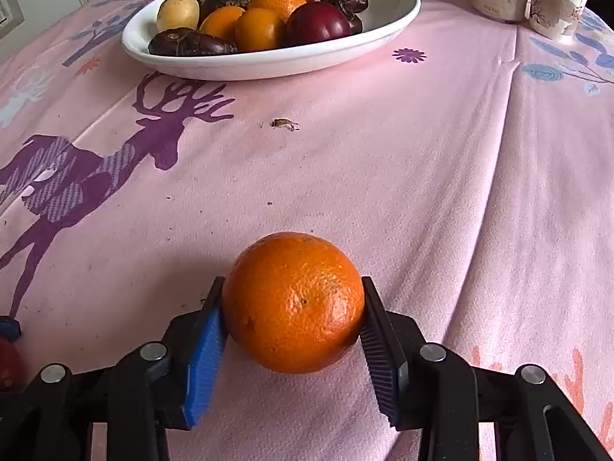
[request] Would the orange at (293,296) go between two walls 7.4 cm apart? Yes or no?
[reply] Yes.
